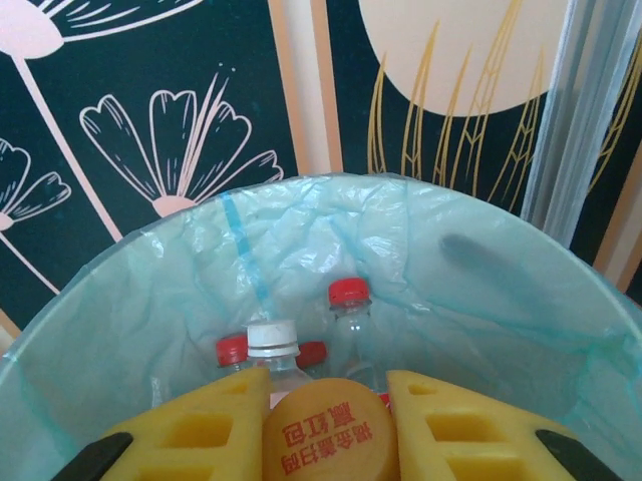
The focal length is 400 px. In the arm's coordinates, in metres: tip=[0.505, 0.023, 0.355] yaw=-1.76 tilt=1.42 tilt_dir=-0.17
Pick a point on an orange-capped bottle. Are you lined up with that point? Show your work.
Orange-capped bottle: at (326, 441)
Going straight down, the gripper lands at: (329, 390)
Error right in the image ≈ 0.000 m
Error up in the image ≈ -0.017 m
Image right, in the arm's axes = (cos(yaw), sin(yaw)) = (cos(-1.76), sin(-1.76)) = (-0.188, -0.982)
Image up, in the arm's axes = (-sin(yaw), cos(yaw)) = (0.982, -0.188)
Move = error right · image right + error up · image up = 0.000 · (-0.188, -0.982) + (-0.017) · (0.982, -0.188) = (-0.017, 0.003) m
Target = tip + move = (0.505, 0.023) + (-0.017, 0.003) = (0.488, 0.026) m
Distance to move = √((-0.017)² + 0.003²) = 0.017 m
Lined up (within 0.02 m)? 0.017 < 0.02, so yes
